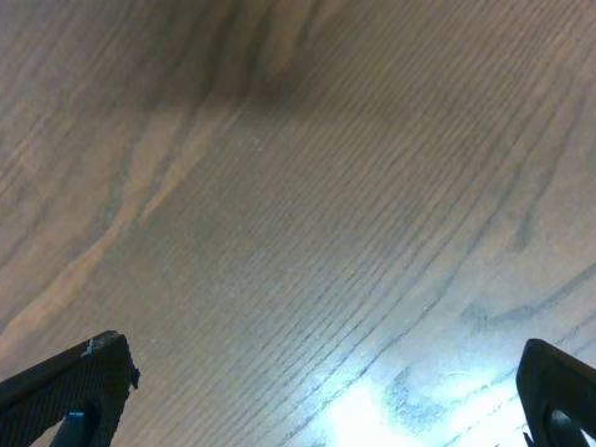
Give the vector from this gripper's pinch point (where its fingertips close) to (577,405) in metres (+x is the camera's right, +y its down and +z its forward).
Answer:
(0.047, -0.001, -0.024)

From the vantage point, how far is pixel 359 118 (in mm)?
239

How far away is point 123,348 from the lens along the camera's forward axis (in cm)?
9.7

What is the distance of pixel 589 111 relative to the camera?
227mm

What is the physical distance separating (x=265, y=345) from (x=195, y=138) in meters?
0.135

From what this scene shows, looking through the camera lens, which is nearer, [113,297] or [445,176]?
[445,176]

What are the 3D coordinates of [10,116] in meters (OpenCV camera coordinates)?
(-0.178, -0.067, 0.257)

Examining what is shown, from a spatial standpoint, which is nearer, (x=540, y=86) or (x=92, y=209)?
(x=540, y=86)

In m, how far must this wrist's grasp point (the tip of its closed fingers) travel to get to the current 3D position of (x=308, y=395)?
0.174

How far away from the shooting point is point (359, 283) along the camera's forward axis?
245 mm

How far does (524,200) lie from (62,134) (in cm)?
28.5

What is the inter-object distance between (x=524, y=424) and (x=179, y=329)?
224 mm

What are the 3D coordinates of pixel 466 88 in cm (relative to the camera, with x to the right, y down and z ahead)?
(10.0, -8.0, 23.2)

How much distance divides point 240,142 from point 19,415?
197 mm

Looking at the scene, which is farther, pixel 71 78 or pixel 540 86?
pixel 71 78

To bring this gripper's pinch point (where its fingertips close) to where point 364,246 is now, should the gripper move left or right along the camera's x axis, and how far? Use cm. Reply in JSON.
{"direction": "right", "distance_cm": 3.6}

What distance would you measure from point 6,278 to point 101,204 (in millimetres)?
79

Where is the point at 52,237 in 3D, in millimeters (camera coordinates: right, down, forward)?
(-154, 9, 260)

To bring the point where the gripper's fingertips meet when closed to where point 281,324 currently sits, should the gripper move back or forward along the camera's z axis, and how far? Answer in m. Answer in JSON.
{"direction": "forward", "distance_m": 0.156}

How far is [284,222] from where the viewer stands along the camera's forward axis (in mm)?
247

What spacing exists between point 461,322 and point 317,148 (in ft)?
0.452

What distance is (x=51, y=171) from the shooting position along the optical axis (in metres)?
0.257

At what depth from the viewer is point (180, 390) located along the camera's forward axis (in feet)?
0.851

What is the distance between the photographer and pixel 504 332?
9.44 inches

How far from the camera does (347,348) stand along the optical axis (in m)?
0.249
